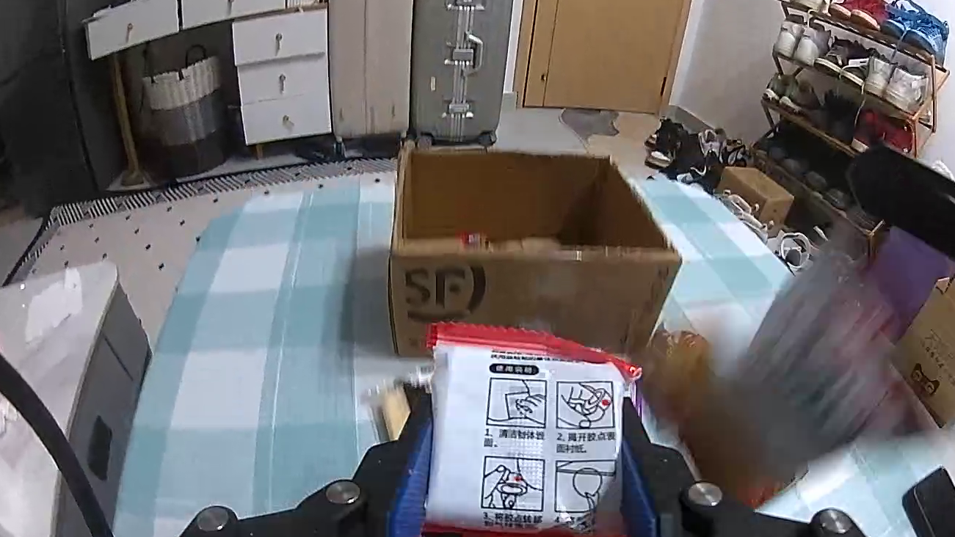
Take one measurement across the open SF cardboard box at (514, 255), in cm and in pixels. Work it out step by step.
Real size ~ 22.8 cm
Edge pixels: (390, 250), (681, 264)
Size in pixels = sqrt((681 - 390)**2 + (264 - 250)**2) = 291 px
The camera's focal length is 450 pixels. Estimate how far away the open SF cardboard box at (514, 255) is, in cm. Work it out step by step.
Distance from the camera = focal length * real size / size in pixels = 450 * 22.8 / 291 = 35.3 cm
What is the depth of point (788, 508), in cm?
30.8
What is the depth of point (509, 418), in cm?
10.6
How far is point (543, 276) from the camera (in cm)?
34.7
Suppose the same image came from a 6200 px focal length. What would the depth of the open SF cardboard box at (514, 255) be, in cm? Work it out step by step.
Distance from the camera = focal length * real size / size in pixels = 6200 * 22.8 / 291 = 485.8 cm
